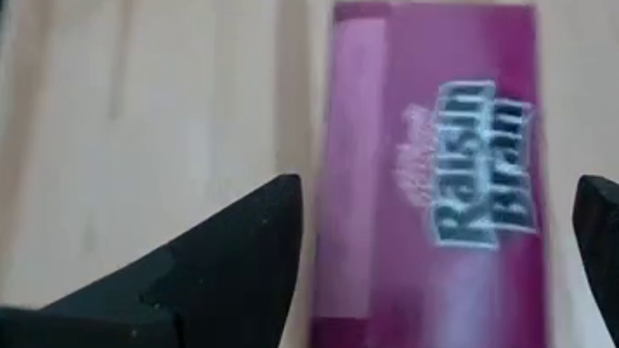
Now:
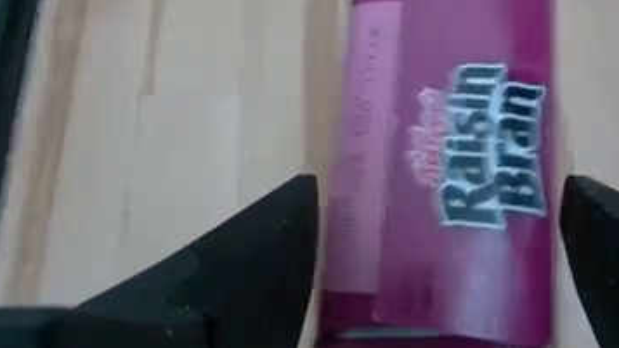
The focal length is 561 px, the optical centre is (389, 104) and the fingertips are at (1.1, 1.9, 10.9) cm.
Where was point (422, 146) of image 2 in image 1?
[411, 165]
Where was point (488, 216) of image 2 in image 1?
[480, 235]
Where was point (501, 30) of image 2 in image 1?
[486, 47]
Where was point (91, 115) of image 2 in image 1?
[54, 136]
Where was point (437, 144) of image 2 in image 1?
[426, 163]
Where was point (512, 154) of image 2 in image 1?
[502, 172]
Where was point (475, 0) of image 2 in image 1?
[460, 18]
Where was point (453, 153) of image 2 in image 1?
[443, 171]
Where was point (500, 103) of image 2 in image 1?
[488, 120]
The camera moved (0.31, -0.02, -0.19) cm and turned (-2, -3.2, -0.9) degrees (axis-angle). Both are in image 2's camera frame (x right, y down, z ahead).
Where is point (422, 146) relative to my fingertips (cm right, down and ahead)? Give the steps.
Match in image 1: (411, 165)
Lens distortion: small
Corrected for the turn = (411, 165) rotated by (2, 3.2, 0.9) degrees = (442, 146)
Disparity in x = 442 - 422 = 20 px
Pixels from centre = 442 - 389 = 53 px
Depth = (focal length * move right - pixels from centre * move ahead) / disparity = (561 * 0.31 - 53 * (-0.19)) / 20 = (173.91 - (-10.07)) / 20 = 183.98 / 20 = 9.2 cm
Right of the camera = (x - centre x) * depth / focal length = (422 - 389) * 9.2 / 561 = 0.5 cm
Down from the camera = (y - centre y) * depth / focal length = (146 - 104) * 9.2 / 561 = 0.7 cm
Offset = (right, down, depth) - fingertips = (0.5, 0.7, 9.2) - (1.1, 1.9, 10.9) = (-0.6, -1.2, -1.7) cm
Between the fingers? maybe
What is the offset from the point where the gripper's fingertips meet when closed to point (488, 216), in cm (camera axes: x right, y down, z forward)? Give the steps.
Match in image 1: (480, 235)
Lens distortion: small
Corrected for the turn = (480, 235) rotated by (2, 3.2, 0.9) degrees = (510, 217)
Disparity in x = 510 - 488 = 22 px
Pixels from centre = 510 - 389 = 121 px
Depth = (focal length * move right - pixels from centre * move ahead) / disparity = (561 * 0.31 - 121 * (-0.19)) / 22 = (173.91 - (-22.99)) / 22 = 196.9 / 22 = 9.0 cm
Right of the camera = (x - centre x) * depth / focal length = (488 - 389) * 9.0 / 561 = 1.6 cm
Down from the camera = (y - centre y) * depth / focal length = (216 - 104) * 9.0 / 561 = 1.8 cm
Offset = (right, down, depth) - fingertips = (1.6, 1.8, 9.0) - (1.1, 1.9, 10.9) = (0.5, -0.1, -1.9) cm
Between the fingers? yes
